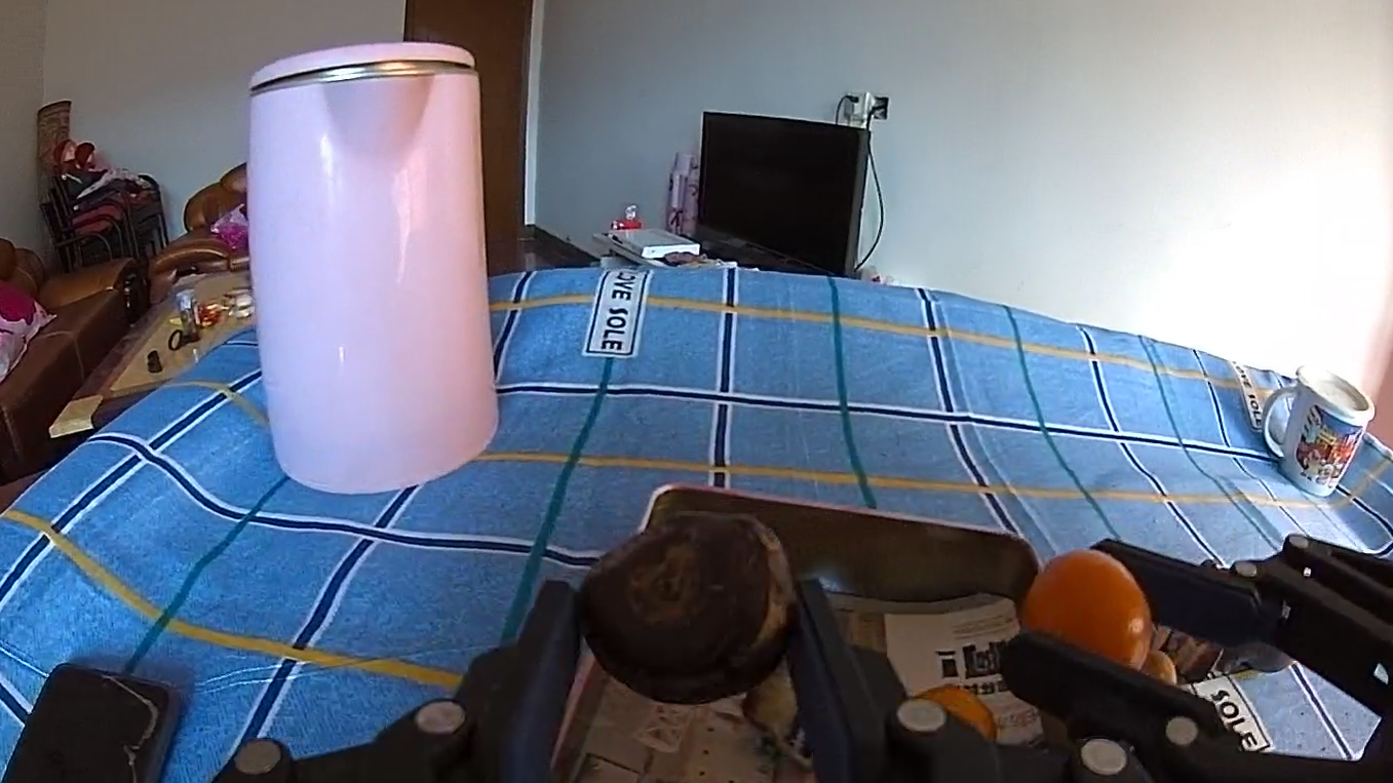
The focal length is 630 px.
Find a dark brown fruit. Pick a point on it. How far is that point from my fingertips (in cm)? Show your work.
Where the fingertips would meet: at (679, 603), depth ≈ 13.1 cm
Dark brown fruit: at (689, 621), depth ≈ 10.4 cm
Forward = object depth - fingertip depth = 10.4 - 13.1 = -2.7 cm
Right of the fingertips ≈ 0.2 cm
Down from the fingertips ≈ -0.4 cm
Distance = √(forward² + right² + down²) = √((-2.7)² + 0.2² + (-0.4)²) = 2.7 cm
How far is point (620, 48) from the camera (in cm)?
276.3
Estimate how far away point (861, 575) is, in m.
0.240
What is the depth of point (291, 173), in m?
0.217
